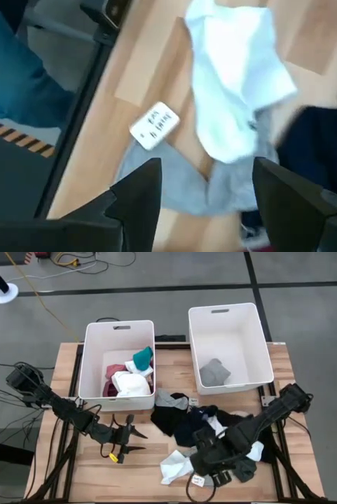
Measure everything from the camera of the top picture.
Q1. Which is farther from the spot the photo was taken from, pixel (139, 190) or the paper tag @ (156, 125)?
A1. paper tag @ (156, 125)

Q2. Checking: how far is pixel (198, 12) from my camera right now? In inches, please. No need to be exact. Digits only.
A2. 10

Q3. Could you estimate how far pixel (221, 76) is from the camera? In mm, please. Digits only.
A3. 234

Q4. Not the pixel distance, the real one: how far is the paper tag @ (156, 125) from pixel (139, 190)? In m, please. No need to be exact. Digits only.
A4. 0.20

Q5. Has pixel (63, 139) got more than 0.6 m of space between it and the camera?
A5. nope

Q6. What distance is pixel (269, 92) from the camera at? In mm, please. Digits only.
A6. 251

